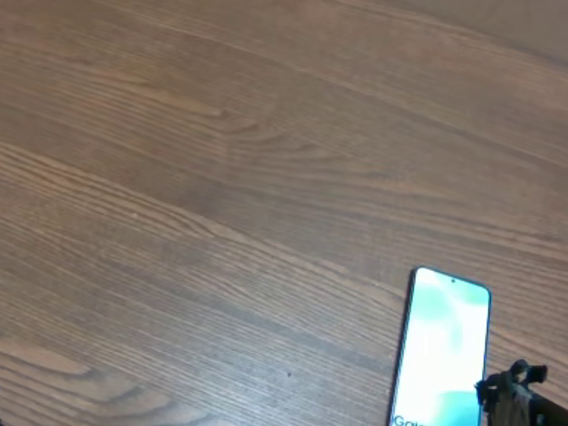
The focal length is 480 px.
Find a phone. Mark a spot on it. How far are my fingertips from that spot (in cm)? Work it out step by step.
Where the fingertips would meet: at (222, 413), depth ≈ 9.5 cm
Phone: at (441, 369), depth ≈ 41.6 cm
Forward = object depth − fingertip depth = 41.6 − 9.5 = 32.1 cm
Right of the fingertips ≈ 18.7 cm
Down from the fingertips ≈ 7.5 cm
Total distance = √(forward² + right² + down²) = √(32.1² + 18.7² + 7.5²) = 37.9 cm
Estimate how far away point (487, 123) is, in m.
0.536
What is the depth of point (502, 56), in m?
0.579
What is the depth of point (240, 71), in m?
0.520
